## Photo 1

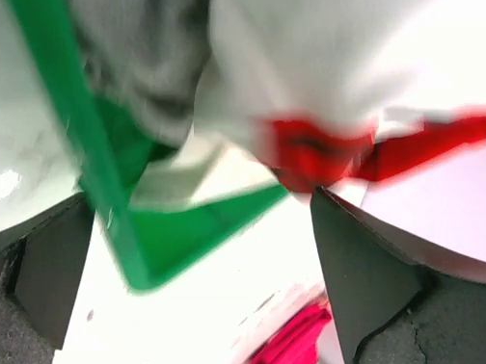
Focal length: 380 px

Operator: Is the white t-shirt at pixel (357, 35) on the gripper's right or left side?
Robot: right
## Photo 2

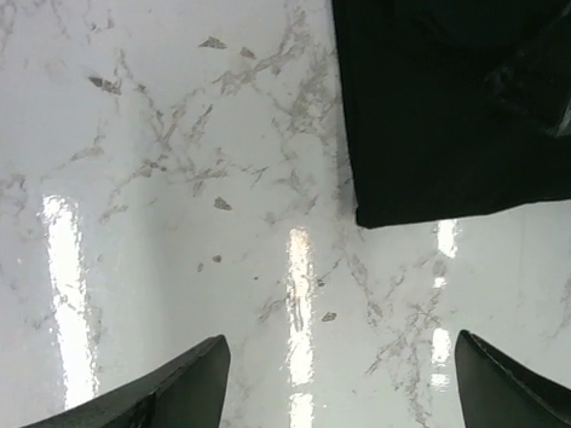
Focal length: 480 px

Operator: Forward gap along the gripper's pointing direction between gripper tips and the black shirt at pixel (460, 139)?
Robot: about 216 millimeters
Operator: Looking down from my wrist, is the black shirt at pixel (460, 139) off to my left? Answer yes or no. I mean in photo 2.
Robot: no
